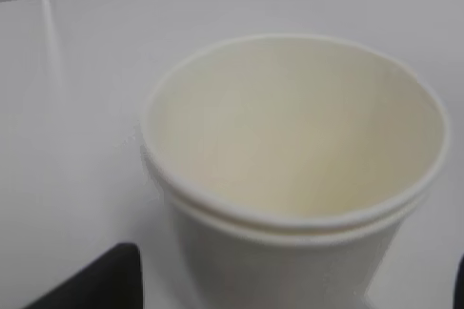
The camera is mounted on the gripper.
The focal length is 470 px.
[request] The gripper tips — how far from the cup? A rough figure will do. Write numbers in words.
[reply] Six centimetres
